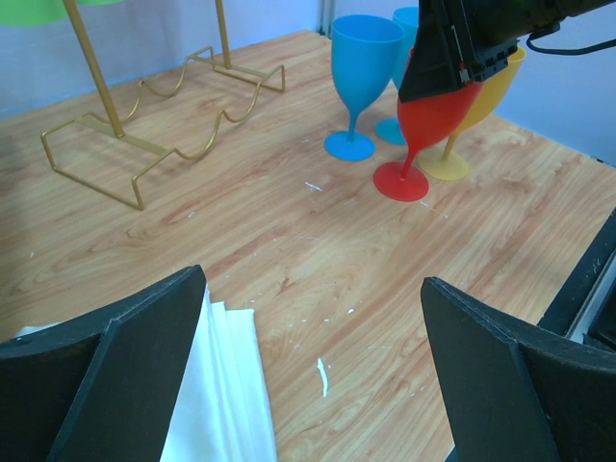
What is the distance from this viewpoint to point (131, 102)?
60.1 cm

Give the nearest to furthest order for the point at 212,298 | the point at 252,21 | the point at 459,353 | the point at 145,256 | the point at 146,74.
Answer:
the point at 459,353 → the point at 212,298 → the point at 145,256 → the point at 146,74 → the point at 252,21

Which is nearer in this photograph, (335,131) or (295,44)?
(335,131)

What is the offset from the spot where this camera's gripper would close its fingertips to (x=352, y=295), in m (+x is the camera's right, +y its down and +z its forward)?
(0.040, 0.043, 0.231)

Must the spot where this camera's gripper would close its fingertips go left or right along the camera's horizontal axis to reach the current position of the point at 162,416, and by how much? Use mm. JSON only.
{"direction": "left", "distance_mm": 45}

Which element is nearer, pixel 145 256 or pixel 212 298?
pixel 212 298

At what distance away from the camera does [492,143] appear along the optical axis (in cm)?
58.6

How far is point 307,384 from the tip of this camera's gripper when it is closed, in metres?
0.199

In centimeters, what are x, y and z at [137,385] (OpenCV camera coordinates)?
(-4.5, 3.9, 9.6)

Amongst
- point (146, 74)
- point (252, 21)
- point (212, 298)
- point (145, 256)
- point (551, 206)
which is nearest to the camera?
point (212, 298)

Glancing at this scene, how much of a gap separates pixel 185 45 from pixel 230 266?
0.510 meters

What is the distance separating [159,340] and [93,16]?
651 mm

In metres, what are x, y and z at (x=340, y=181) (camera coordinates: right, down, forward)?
(0.035, -0.070, 0.499)

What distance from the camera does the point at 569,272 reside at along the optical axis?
0.417 meters

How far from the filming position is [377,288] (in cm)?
38.7

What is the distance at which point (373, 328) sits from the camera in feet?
1.166

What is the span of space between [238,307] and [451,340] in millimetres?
274

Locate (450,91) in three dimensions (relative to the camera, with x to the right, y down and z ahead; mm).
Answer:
(124, -129, 338)

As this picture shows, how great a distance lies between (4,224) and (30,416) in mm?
463

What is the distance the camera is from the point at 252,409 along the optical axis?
28.9 cm

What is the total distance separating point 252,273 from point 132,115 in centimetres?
35.5

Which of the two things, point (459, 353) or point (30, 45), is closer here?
point (459, 353)

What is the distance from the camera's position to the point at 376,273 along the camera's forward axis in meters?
0.400

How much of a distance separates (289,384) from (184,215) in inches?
9.25

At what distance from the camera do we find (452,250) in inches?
16.88

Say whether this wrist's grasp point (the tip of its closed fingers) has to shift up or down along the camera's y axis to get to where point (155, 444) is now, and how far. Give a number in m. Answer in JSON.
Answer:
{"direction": "down", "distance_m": 0.043}

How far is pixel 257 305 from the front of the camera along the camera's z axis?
36.5 cm
